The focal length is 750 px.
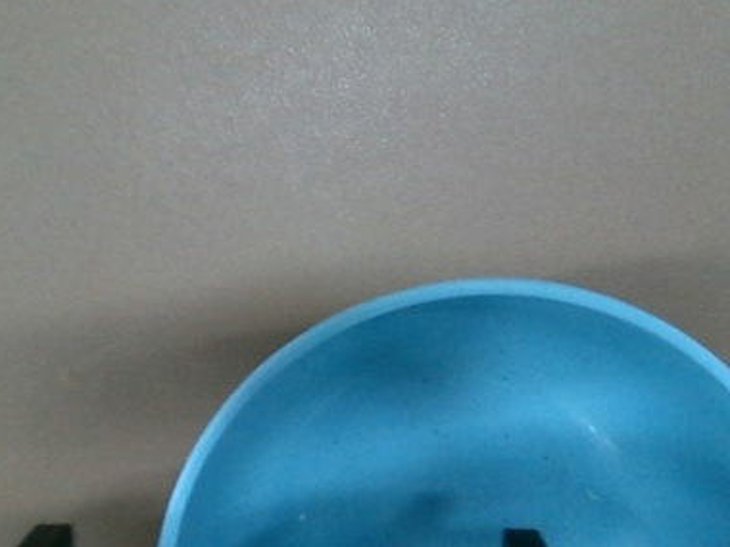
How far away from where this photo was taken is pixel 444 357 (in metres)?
0.18

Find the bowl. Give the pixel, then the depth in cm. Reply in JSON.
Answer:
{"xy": [523, 428], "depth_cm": 19.1}

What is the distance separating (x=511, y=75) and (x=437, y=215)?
41 mm

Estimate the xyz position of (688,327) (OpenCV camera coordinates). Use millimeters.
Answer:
(85, 14, 199)

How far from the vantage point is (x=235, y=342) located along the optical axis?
0.650ft

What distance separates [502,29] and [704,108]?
56mm

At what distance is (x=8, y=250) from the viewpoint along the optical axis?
19.5 cm

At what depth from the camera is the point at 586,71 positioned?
19.2 centimetres

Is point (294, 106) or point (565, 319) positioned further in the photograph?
point (294, 106)

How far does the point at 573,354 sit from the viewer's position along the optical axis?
177mm

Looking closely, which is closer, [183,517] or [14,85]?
[183,517]

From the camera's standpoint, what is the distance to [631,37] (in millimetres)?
191

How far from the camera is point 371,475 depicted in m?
0.19

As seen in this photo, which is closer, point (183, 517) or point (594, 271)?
point (183, 517)

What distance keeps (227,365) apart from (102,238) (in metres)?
0.05

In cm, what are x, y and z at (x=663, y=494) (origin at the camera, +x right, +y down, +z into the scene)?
(7.3, 5.4, 18.4)

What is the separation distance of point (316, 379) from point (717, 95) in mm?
125

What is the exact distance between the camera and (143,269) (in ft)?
0.64
